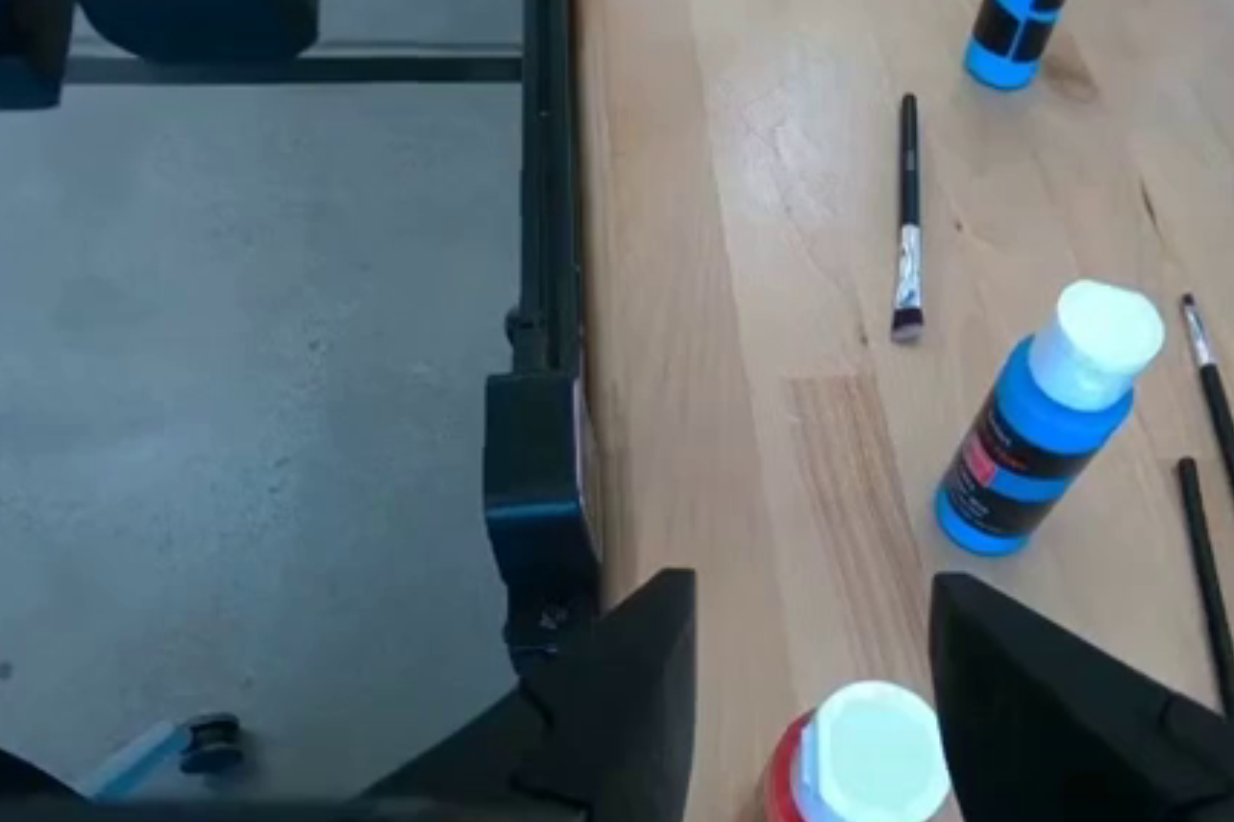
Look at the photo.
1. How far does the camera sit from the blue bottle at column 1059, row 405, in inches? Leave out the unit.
9.4
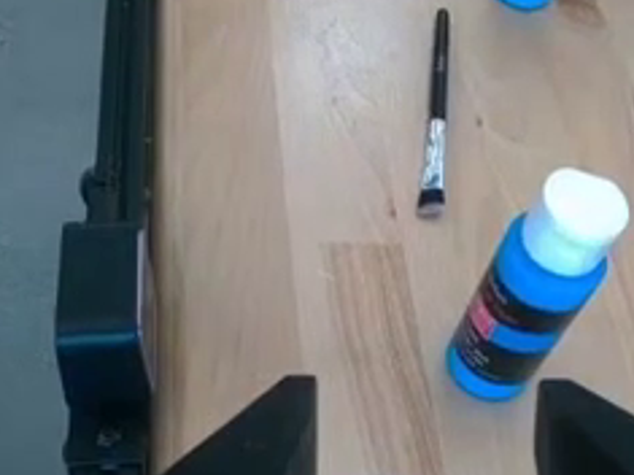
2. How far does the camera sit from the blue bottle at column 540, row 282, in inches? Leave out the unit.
10.8
